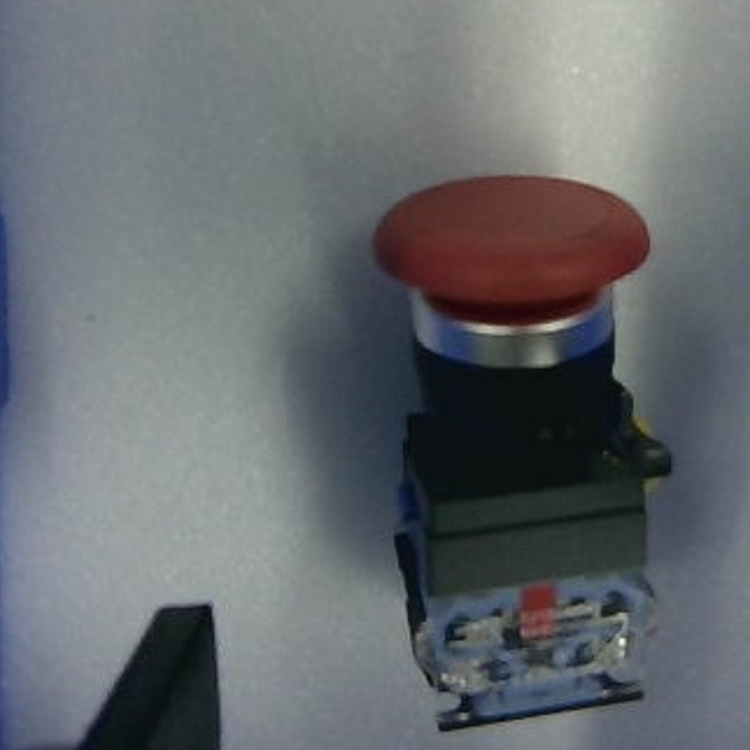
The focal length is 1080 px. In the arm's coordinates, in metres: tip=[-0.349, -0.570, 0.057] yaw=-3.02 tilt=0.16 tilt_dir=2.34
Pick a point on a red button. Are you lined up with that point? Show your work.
Red button: pixel (497, 248)
Where the gripper would land: (538, 619)
Error right in the picture ≈ -0.005 m
Error up in the picture ≈ 0.057 m
Picture right, in the arm's axes = (cos(yaw), sin(yaw)) = (cos(-3.02), sin(-3.02)) = (-0.993, -0.121)
Picture up, in the arm's axes = (-sin(yaw), cos(yaw)) = (0.121, -0.993)
Move = error right * picture right + error up * picture up = -0.005 * (-0.993, -0.121) + 0.057 * (0.121, -0.993) = (0.012, -0.056) m
Goal = tip + move = (-0.349, -0.570) + (0.012, -0.056) = (-0.337, -0.626) m
Distance to move = sqrt(0.012^2 + (-0.056)^2) = 0.057 m
Lined up (within 0.02 m)? 0.057 >= 0.02, so no
